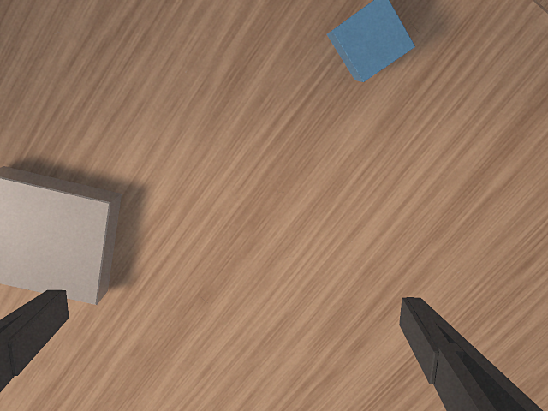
Of the box located at (56, 235) and the cube located at (371, 39), the more distant from the viewpoint is the box.
As far as I can tell, pixel (237, 287) is 306 millimetres from the camera.
Looking at pixel (61, 14) and pixel (153, 318), what sits nearer the lens is pixel (61, 14).
In camera coordinates, pixel (68, 256) has a depth of 279 millimetres.
